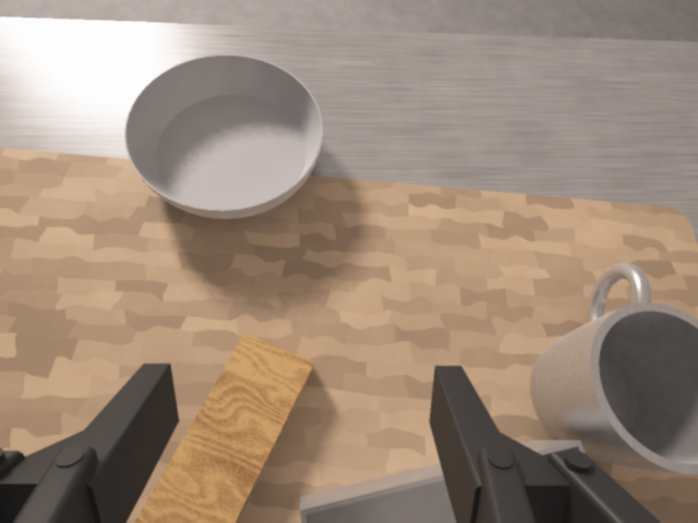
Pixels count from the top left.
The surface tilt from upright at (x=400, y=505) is 90°.
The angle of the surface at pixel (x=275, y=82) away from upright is 18°.
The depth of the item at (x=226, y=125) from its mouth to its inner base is 0.03 metres.
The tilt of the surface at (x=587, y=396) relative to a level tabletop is 90°.
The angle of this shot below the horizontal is 67°.
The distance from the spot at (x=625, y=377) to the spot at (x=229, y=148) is 0.33 metres.
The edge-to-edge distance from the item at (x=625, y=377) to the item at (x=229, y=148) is 0.20 metres.
